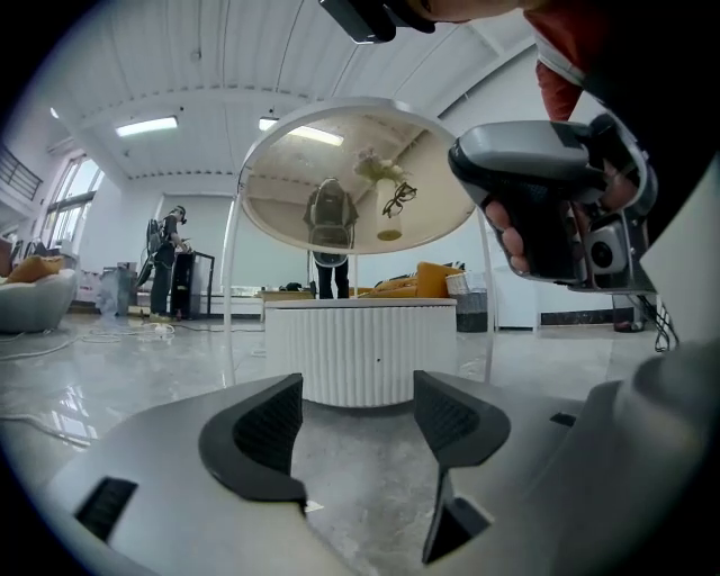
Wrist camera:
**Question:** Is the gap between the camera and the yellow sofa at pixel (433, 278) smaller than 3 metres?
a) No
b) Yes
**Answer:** b)

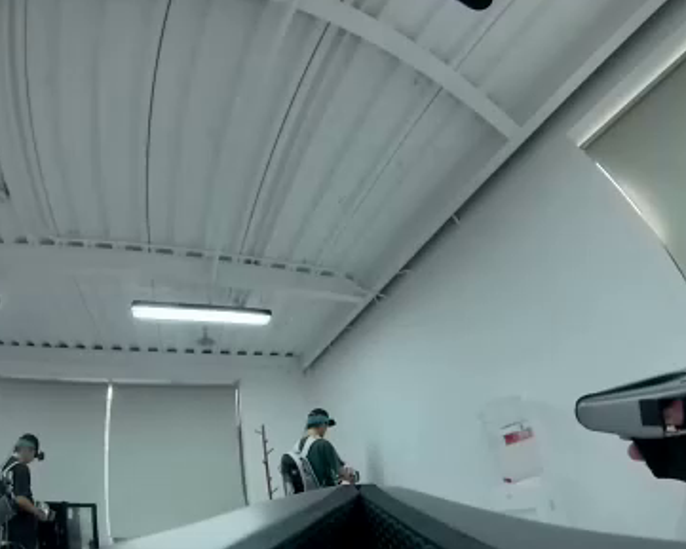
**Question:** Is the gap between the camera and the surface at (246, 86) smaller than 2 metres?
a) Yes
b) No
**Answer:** a)

